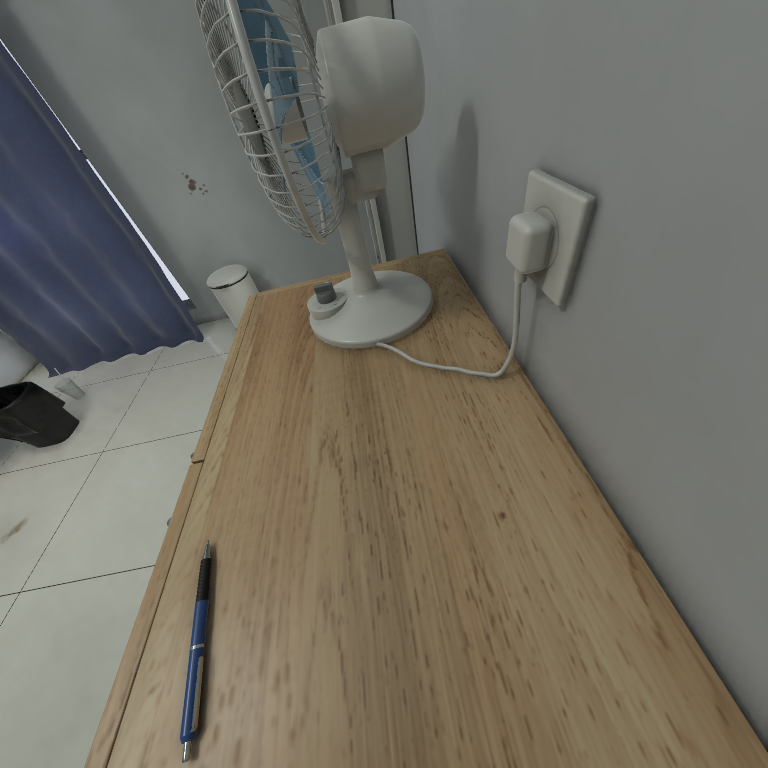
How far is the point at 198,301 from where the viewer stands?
2.147m

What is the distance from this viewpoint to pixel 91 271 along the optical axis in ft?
5.802

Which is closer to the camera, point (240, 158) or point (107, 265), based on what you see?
point (240, 158)

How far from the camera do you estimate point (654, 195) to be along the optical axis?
0.163 m

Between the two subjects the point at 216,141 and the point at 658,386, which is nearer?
the point at 658,386

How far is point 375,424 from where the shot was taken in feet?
1.185

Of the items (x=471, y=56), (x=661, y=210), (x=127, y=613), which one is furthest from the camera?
(x=127, y=613)

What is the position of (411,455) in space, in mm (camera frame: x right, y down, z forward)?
(29, 75, 325)

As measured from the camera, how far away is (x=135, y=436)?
1584mm

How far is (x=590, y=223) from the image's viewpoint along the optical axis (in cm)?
21.4

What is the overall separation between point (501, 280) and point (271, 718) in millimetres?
457

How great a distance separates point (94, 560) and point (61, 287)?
1608mm

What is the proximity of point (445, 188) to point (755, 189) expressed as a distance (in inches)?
19.56

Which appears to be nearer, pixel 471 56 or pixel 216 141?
pixel 471 56

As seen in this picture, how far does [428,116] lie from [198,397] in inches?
66.51

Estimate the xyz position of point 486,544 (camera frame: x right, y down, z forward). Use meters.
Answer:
(0.085, 0.134, 0.257)

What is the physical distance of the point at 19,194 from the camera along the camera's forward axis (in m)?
1.481

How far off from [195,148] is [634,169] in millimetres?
2079

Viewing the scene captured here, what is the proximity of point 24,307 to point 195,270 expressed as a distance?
983 millimetres

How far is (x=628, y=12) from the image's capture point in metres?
0.156

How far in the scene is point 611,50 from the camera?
170 millimetres

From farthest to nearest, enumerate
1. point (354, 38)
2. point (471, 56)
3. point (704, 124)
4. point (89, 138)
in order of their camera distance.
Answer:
1. point (89, 138)
2. point (471, 56)
3. point (354, 38)
4. point (704, 124)

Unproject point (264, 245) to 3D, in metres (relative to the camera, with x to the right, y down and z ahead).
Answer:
(-0.752, -0.872, 1.940)
